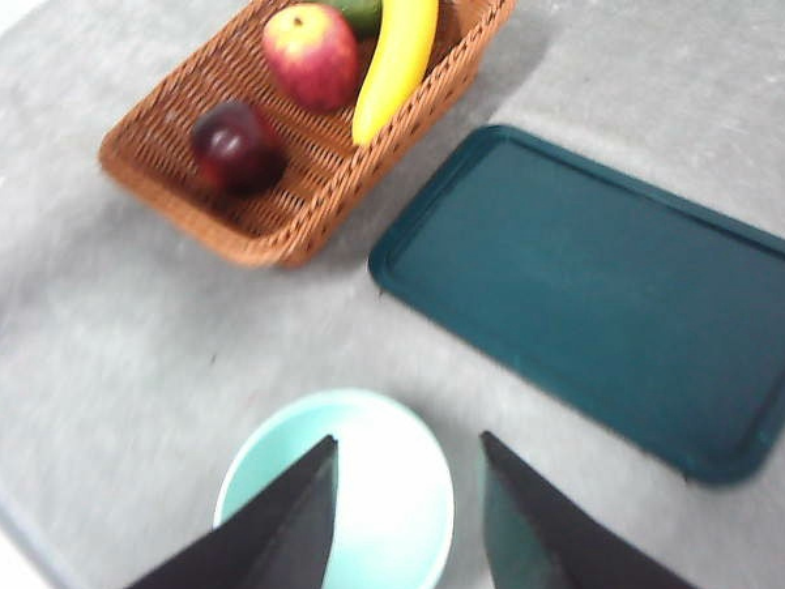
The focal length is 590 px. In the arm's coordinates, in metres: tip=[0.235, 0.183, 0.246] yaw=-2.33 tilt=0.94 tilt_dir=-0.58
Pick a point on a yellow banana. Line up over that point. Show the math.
Yellow banana: pixel (397, 60)
Where the gripper would land: (498, 586)
Error right in the picture ≈ -0.041 m
Error up in the picture ≈ 0.332 m
Picture right, in the arm's axes = (cos(yaw), sin(yaw)) = (cos(-2.33), sin(-2.33)) = (-0.688, -0.725)
Picture up, in the arm's axes = (-sin(yaw), cos(yaw)) = (0.725, -0.688)
Move = error right × picture right + error up × picture up = -0.041 × (-0.688, -0.725) + 0.332 × (0.725, -0.688) = (0.269, -0.199) m
New position = tip + move = (0.235, 0.183) + (0.269, -0.199) = (0.504, -0.016) m
Length of the move = √(0.269² + (-0.199)²) = 0.335 m
Lined up before moving (within 0.02 m)? 0.335 ≥ 0.02, so no
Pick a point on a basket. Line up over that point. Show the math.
Basket: pixel (173, 163)
Where the gripper would land: (498, 586)
Error right in the picture ≈ -0.228 m
Error up in the picture ≈ 0.300 m
Picture right, in the arm's axes = (cos(yaw), sin(yaw)) = (cos(-2.33), sin(-2.33)) = (-0.688, -0.725)
Picture up, in the arm's axes = (-sin(yaw), cos(yaw)) = (0.725, -0.688)
Move = error right × picture right + error up × picture up = -0.228 × (-0.688, -0.725) + 0.300 × (0.725, -0.688) = (0.374, -0.041) m
New position = tip + move = (0.235, 0.183) + (0.374, -0.041) = (0.609, 0.142) m
Length of the move = √(0.374² + (-0.041)²) = 0.376 m
Lined up before moving (within 0.02 m)? 0.376 ≥ 0.02, so no
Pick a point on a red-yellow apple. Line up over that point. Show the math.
Red-yellow apple: pixel (310, 54)
Where the gripper would land: (498, 586)
Error right in the picture ≈ -0.104 m
Error up in the picture ≈ 0.342 m
Picture right, in the arm's axes = (cos(yaw), sin(yaw)) = (cos(-2.33), sin(-2.33)) = (-0.688, -0.725)
Picture up, in the arm's axes = (-sin(yaw), cos(yaw)) = (0.725, -0.688)
Move = error right × picture right + error up × picture up = -0.104 × (-0.688, -0.725) + 0.342 × (0.725, -0.688) = (0.320, -0.160) m
New position = tip + move = (0.235, 0.183) + (0.320, -0.160) = (0.555, 0.023) m
Length of the move = √(0.320² + (-0.160)²) = 0.358 m
Lined up before moving (within 0.02 m)? 0.358 ≥ 0.02, so no
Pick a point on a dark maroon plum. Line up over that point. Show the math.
Dark maroon plum: pixel (238, 146)
Where the gripper would land: (498, 586)
Error right in the picture ≈ -0.153 m
Error up in the picture ≈ 0.271 m
Picture right, in the arm's axes = (cos(yaw), sin(yaw)) = (cos(-2.33), sin(-2.33)) = (-0.688, -0.725)
Picture up, in the arm's axes = (-sin(yaw), cos(yaw)) = (0.725, -0.688)
Move = error right × picture right + error up × picture up = -0.153 × (-0.688, -0.725) + 0.271 × (0.725, -0.688) = (0.302, -0.076) m
New position = tip + move = (0.235, 0.183) + (0.302, -0.076) = (0.537, 0.107) m
Length of the move = √(0.302² + (-0.076)²) = 0.311 m
Lined up before moving (within 0.02 m)? 0.311 ≥ 0.02, so no
